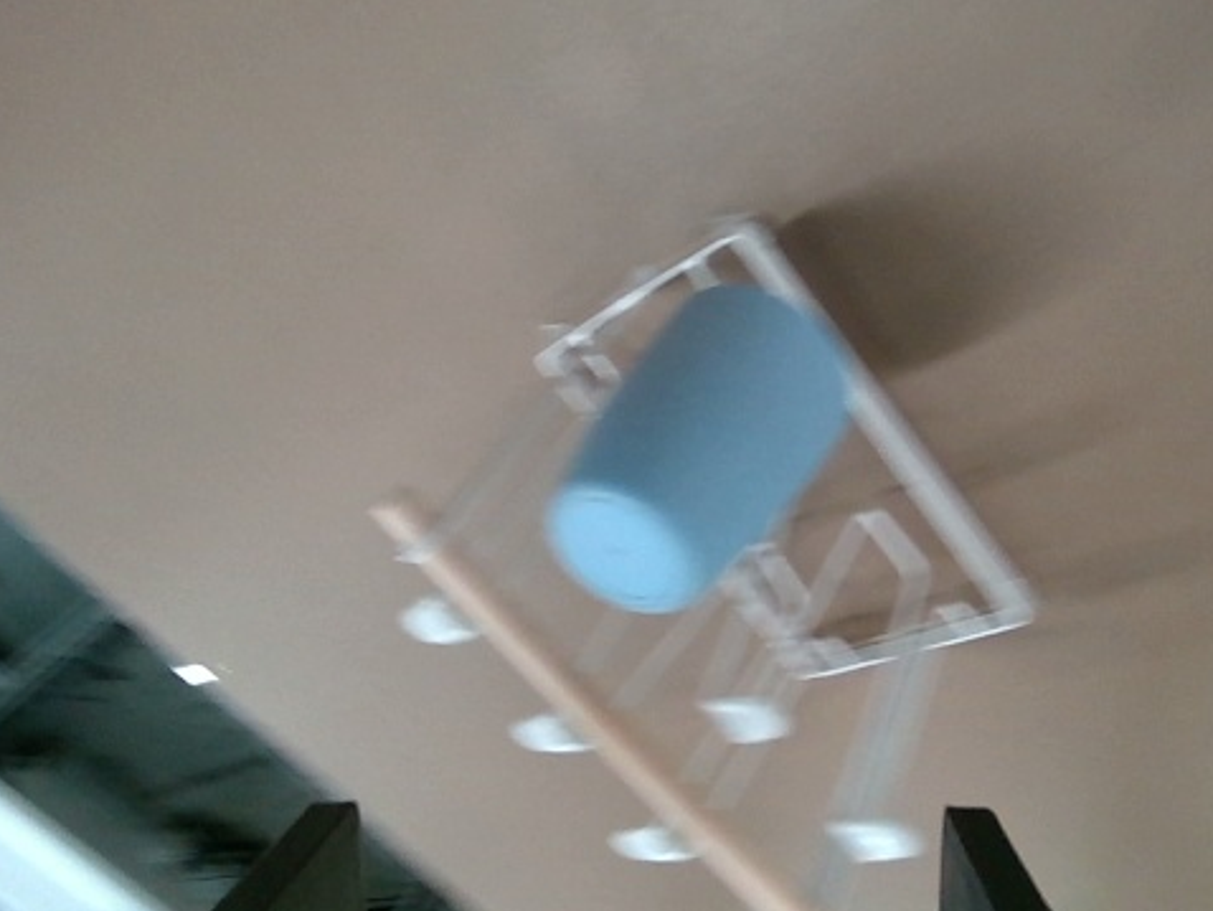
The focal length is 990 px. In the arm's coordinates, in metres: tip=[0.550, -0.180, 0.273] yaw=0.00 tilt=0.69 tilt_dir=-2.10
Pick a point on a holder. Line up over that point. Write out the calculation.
Holder: at (975, 564)
Going straight down, the gripper lands at: (964, 228)
Error right in the picture ≈ 0.027 m
Error up in the picture ≈ -0.165 m
Picture right, in the arm's axes = (cos(yaw), sin(yaw)) = (cos(0.00), sin(0.00)) = (1.000, 0.000)
Picture up, in the arm's axes = (-sin(yaw), cos(yaw)) = (0.000, 1.000)
Move = error right × picture right + error up × picture up = 0.027 × (1.000, 0.000) + (-0.165) × (0.000, 1.000) = (0.027, -0.165) m
Goal = tip + move = (0.550, -0.180) + (0.027, -0.165) = (0.577, -0.345) m
Length of the move = √(0.027² + (-0.165)²) = 0.167 m
Already lined up (within 0.02 m)? 0.167 ≥ 0.02, so no
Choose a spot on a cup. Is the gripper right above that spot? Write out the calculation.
Cup: at (694, 445)
Going straight down, the gripper lands at: (964, 228)
Error right in the picture ≈ -0.054 m
Error up in the picture ≈ -0.024 m
Picture right, in the arm's axes = (cos(yaw), sin(yaw)) = (cos(0.00), sin(0.00)) = (1.000, 0.000)
Picture up, in the arm's axes = (-sin(yaw), cos(yaw)) = (0.000, 1.000)
Move = error right × picture right + error up × picture up = -0.054 × (1.000, 0.000) + (-0.024) × (0.000, 1.000) = (-0.054, -0.024) m
Goal = tip + move = (0.550, -0.180) + (-0.054, -0.024) = (0.496, -0.204) m
Length of the move = √((-0.054)² + (-0.024)²) = 0.059 m
Lined up (within 0.02 m)? 0.059 ≥ 0.02, so no
